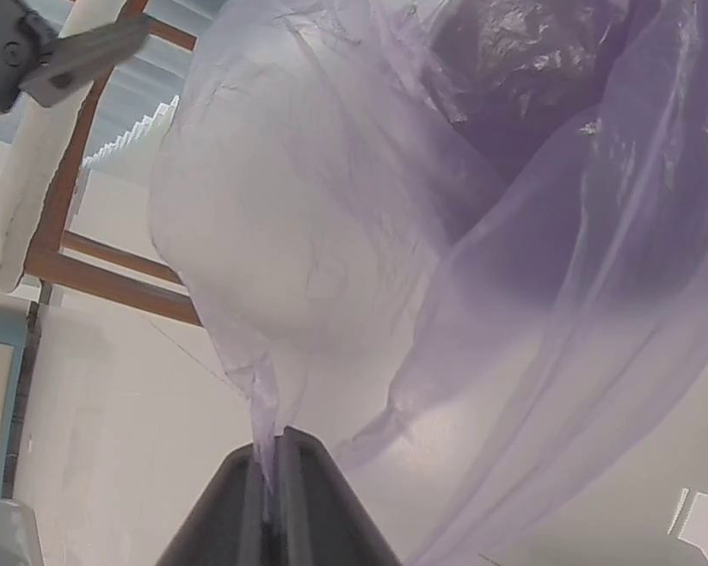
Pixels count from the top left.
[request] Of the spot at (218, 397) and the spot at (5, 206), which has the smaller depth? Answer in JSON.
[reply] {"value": "spot at (5, 206)"}
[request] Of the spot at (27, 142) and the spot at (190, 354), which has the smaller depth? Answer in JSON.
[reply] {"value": "spot at (27, 142)"}
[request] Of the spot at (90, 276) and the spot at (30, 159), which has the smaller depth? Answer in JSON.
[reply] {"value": "spot at (30, 159)"}
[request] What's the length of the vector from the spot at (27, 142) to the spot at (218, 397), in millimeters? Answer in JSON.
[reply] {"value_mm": 649}
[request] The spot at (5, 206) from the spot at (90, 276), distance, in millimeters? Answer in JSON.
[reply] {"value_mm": 107}
